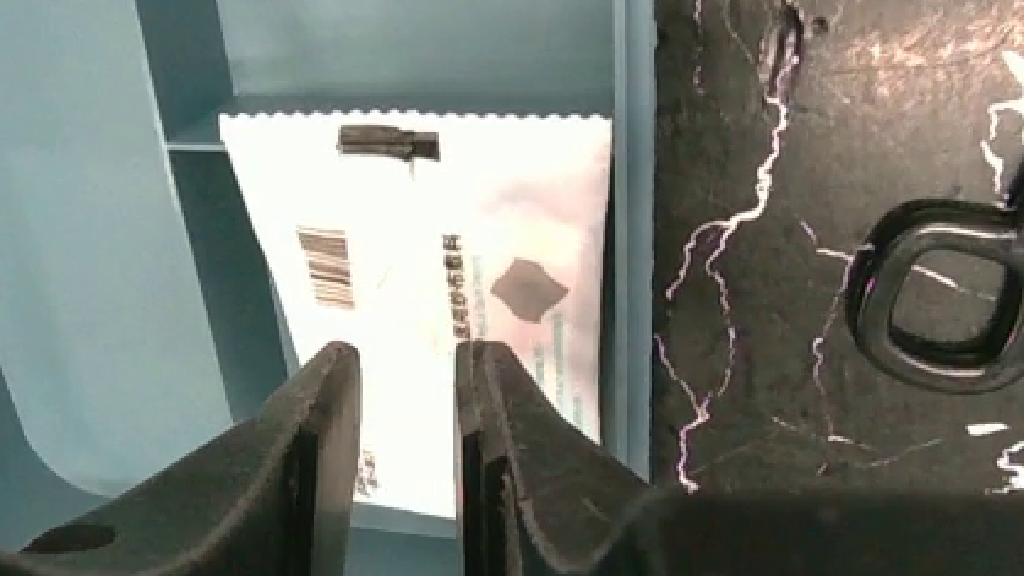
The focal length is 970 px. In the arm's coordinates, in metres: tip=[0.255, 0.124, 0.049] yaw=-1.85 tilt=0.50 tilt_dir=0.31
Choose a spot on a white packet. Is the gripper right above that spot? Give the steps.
White packet: at (398, 258)
Going straight down, the gripper lands at: (414, 341)
Gap right in the picture ≈ -0.001 m
Gap up in the picture ≈ 0.015 m
Picture right, in the arm's axes = (cos(yaw), sin(yaw)) = (cos(-1.85), sin(-1.85)) = (-0.276, -0.961)
Picture up, in the arm's axes = (-sin(yaw), cos(yaw)) = (0.961, -0.276)
Move = gap right × picture right + gap up × picture up = -0.001 × (-0.276, -0.961) + 0.015 × (0.961, -0.276) = (0.015, -0.003) m
New position = tip + move = (0.255, 0.124) + (0.015, -0.003) = (0.270, 0.121) m
Distance to move = √(0.015² + (-0.003)²) = 0.015 m
Lined up (within 0.02 m)? 0.015 < 0.02, so yes
